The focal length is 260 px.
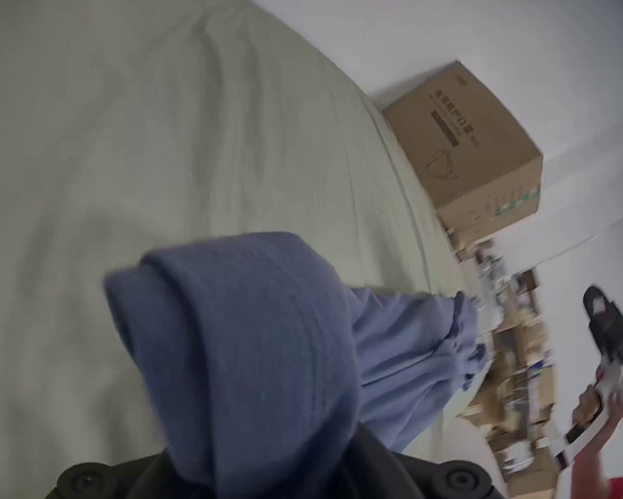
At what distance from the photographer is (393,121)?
1.108m

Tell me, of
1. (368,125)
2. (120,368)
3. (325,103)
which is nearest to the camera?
(120,368)

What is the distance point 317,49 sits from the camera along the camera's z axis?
32.89 inches

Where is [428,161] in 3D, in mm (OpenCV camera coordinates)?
(480, -357, 953)

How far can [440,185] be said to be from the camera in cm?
90.2

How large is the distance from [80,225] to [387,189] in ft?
1.568

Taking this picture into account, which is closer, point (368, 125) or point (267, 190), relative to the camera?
point (267, 190)

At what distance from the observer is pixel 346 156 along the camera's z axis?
1.264 ft

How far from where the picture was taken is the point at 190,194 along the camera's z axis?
146 mm

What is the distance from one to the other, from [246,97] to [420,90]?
1.146 m

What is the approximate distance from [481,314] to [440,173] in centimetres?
54.1

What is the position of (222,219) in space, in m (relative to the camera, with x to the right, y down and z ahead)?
(-0.057, -0.020, 0.158)

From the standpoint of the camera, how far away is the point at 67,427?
0.052m

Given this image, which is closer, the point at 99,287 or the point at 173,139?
the point at 99,287

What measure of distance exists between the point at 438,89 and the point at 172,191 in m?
1.273

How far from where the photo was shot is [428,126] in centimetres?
97.8

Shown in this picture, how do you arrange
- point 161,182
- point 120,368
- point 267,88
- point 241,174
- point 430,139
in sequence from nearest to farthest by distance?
point 120,368 → point 161,182 → point 241,174 → point 267,88 → point 430,139

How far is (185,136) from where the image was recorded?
16.1 centimetres

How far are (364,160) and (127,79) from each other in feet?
1.296

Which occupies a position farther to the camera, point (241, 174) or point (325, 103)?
point (325, 103)

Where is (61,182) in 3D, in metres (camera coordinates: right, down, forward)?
(-0.125, -0.039, 0.086)

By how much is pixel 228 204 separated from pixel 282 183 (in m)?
0.072

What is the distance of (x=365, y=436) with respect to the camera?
6.2cm
